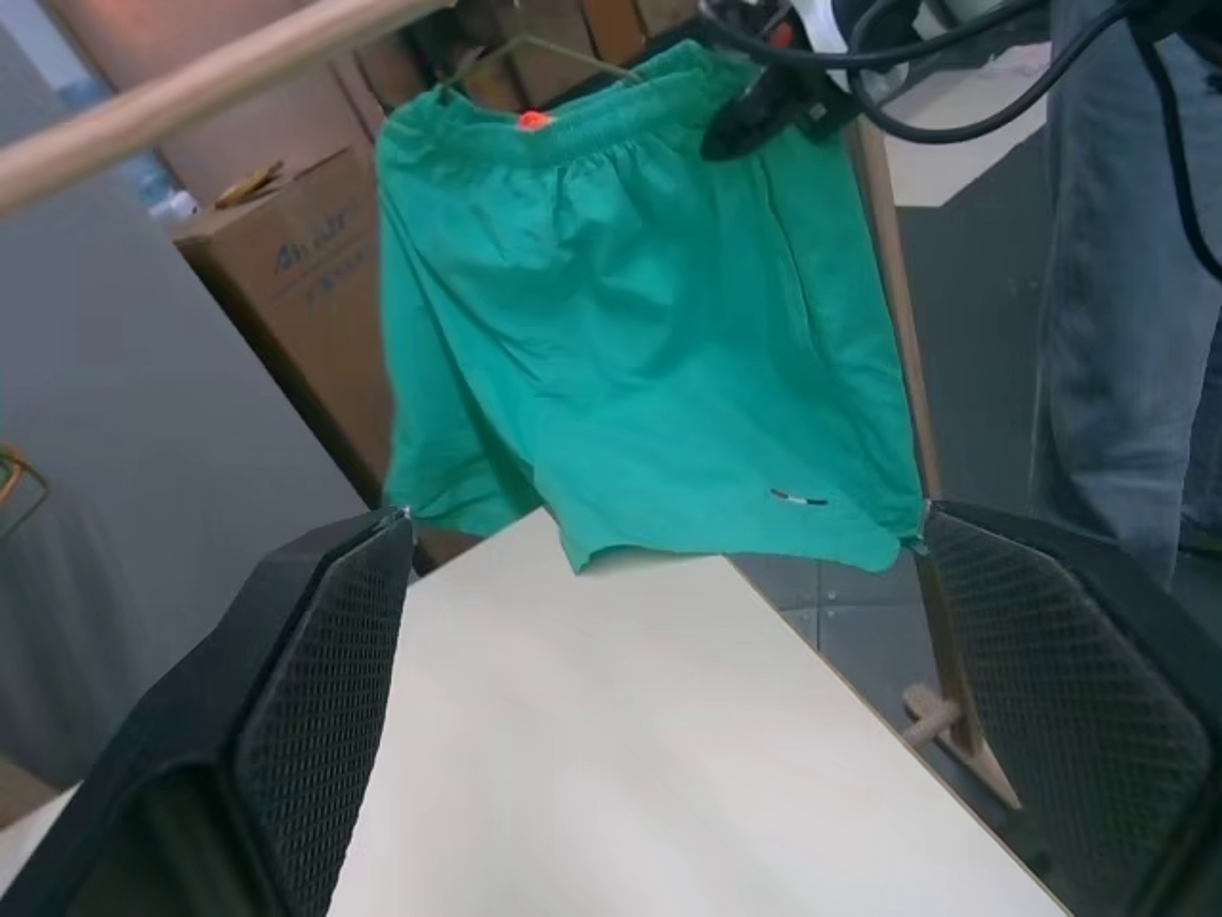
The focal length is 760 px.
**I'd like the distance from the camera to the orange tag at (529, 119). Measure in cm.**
It's roughly 47.5 centimetres from the lens.

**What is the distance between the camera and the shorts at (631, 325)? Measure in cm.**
51.8 centimetres or so.

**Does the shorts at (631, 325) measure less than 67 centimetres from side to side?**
Yes.

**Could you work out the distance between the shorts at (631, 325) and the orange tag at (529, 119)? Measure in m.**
It's about 0.146 metres.

